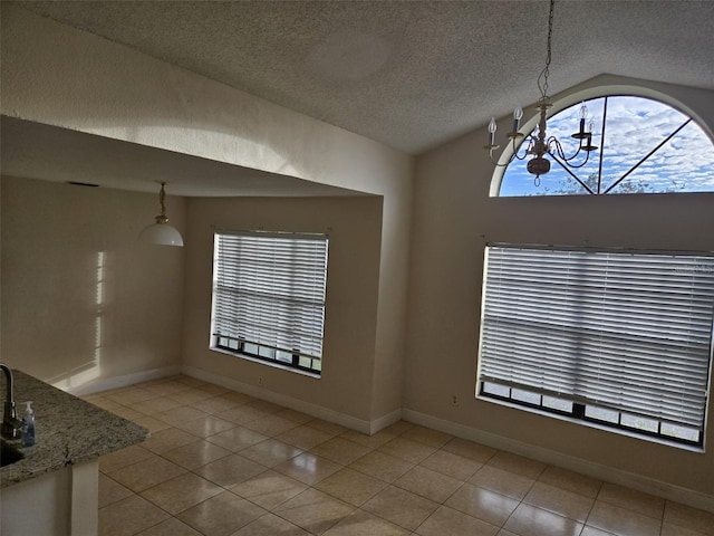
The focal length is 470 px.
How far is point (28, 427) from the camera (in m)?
2.006
